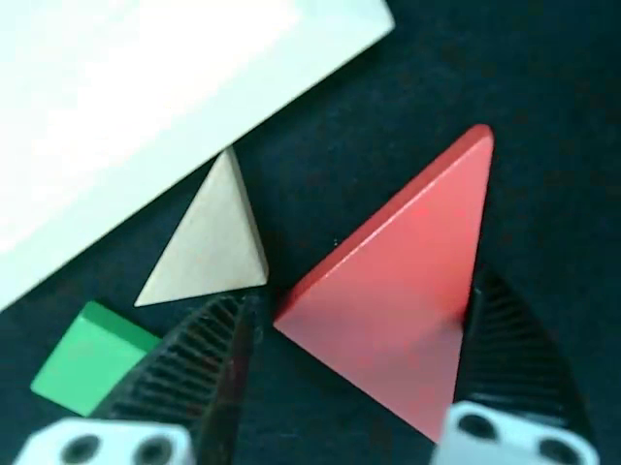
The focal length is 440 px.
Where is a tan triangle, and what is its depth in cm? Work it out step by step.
Pixel: (209, 247)
Edge pixels: (179, 224), (268, 275)
Apparent span = √((268 − 179)² + (275 − 224)²) = 103 px
Real span ≈ 2.5 cm
Distance = focal length × real span / apparent span = 440 × 2.5 / 103 = 10.7 cm
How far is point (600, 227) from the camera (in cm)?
10.3
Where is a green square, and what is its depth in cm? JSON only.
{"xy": [87, 354], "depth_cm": 12.1}
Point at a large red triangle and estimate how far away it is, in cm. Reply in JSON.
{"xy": [398, 310], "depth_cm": 10.9}
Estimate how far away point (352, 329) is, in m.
0.112
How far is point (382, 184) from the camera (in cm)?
10.0
